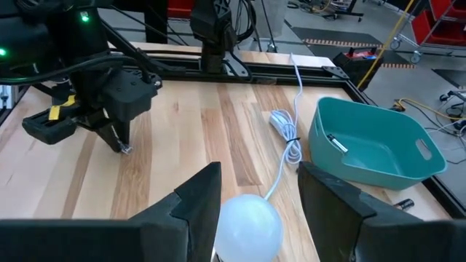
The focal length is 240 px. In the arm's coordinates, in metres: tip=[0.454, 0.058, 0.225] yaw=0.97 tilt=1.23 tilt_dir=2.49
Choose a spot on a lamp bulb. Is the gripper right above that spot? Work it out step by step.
Lamp bulb: pixel (247, 225)
Spot straight below the gripper: (232, 255)
Error right in the picture ≈ 0.010 m
Error up in the picture ≈ 0.016 m
Picture right, in the arm's axes = (cos(yaw), sin(yaw)) = (cos(0.97), sin(0.97)) = (0.565, 0.825)
Picture up, in the arm's axes = (-sin(yaw), cos(yaw)) = (-0.825, 0.565)
Move = error right × picture right + error up × picture up = 0.010 × (0.565, 0.825) + 0.016 × (-0.825, 0.565) = (-0.008, 0.017) m
New position = tip + move = (0.454, 0.058) + (-0.008, 0.017) = (0.446, 0.075) m
Distance to move = √((-0.008)² + 0.017²) = 0.019 m
Lined up (within 0.02 m)? 0.019 < 0.02, so yes
